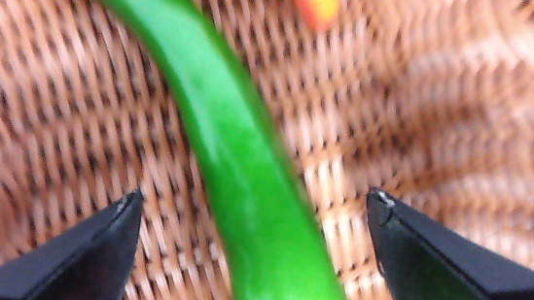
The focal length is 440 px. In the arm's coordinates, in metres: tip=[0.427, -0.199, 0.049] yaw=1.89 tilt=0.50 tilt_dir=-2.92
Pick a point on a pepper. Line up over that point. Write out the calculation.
Pepper: pixel (239, 162)
Where the gripper would land: (255, 204)
Gap right in the image ≈ -0.005 m
Gap up in the image ≈ 0.012 m
Image right, in the arm's axes = (cos(yaw), sin(yaw)) = (cos(1.89), sin(1.89)) = (-0.314, 0.949)
Image up, in the arm's axes = (-sin(yaw), cos(yaw)) = (-0.949, -0.314)
Move = gap right * image right + gap up * image up = -0.005 * (-0.314, 0.949) + 0.012 * (-0.949, -0.314) = (-0.010, -0.009) m
Target = tip + move = (0.427, -0.199) + (-0.010, -0.009) = (0.417, -0.208) m
Distance to move = sqrt((-0.010)^2 + (-0.009)^2) = 0.013 m
Lined up already (within 0.02 m)? 0.013 < 0.02, so yes
